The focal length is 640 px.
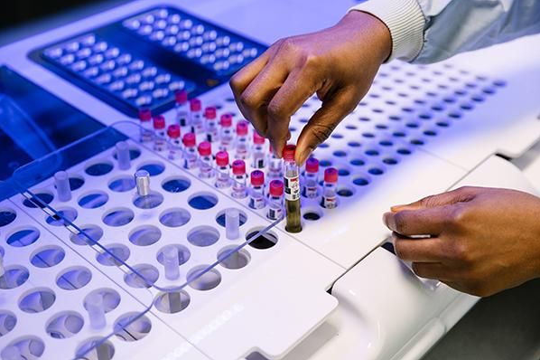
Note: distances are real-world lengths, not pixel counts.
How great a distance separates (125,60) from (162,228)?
0.41m

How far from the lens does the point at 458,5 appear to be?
0.91 metres

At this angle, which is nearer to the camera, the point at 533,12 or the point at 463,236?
the point at 463,236

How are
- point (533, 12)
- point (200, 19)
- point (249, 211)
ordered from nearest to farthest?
point (249, 211) → point (533, 12) → point (200, 19)

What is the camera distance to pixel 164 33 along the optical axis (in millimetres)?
1104

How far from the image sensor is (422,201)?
72 cm

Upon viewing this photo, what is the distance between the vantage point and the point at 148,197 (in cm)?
77

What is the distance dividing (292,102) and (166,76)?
35cm

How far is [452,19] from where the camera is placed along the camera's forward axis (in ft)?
3.00

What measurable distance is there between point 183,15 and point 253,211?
1.77 ft

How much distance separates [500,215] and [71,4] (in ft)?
2.24

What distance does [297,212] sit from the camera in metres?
0.74

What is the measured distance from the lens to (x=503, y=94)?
100 cm

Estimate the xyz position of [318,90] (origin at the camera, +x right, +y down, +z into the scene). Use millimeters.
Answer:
(56, -104, 748)

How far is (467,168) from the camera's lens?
0.84 m

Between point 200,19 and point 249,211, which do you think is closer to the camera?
point 249,211

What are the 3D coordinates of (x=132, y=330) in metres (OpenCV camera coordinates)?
(-0.14, 0.15, 0.65)

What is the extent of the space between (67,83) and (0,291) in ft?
1.41

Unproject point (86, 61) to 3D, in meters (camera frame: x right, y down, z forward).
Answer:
(-0.29, -0.19, 1.02)

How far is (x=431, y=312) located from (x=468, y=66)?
503mm

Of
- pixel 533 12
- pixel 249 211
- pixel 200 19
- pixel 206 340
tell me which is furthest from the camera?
pixel 200 19

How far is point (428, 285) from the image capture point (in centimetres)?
71
